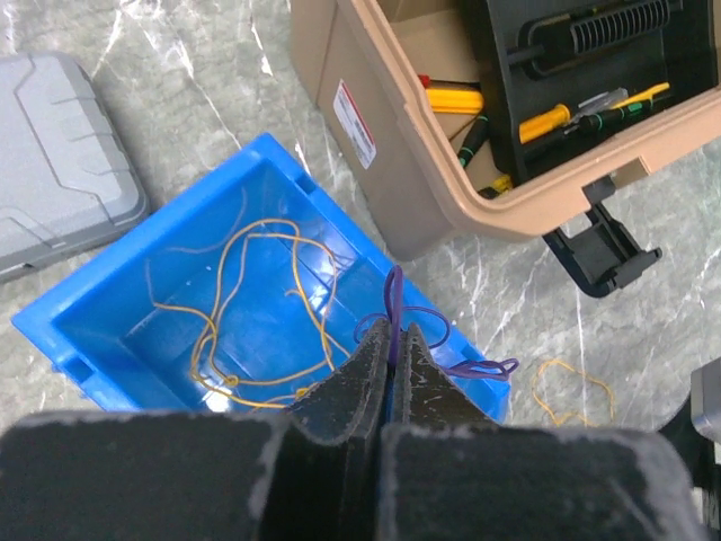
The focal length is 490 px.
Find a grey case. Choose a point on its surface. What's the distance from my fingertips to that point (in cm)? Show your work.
Where the fingertips would meet: at (400, 330), depth ≈ 14.9 cm
Grey case: at (44, 196), depth ≈ 28.4 cm
Ahead = object depth - fingertip depth = 28.4 - 14.9 = 13.5 cm
Right of the fingertips ≈ -21.6 cm
Down from the fingertips ≈ -6.3 cm
Straight-line distance = √(ahead² + right² + down²) = √(13.5² + (-21.6)² + (-6.3)²) = 26.2 cm
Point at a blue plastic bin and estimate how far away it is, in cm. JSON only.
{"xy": [110, 310], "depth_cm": 26.6}
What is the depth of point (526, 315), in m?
0.430
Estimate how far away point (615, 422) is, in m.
0.438
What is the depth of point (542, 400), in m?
0.418
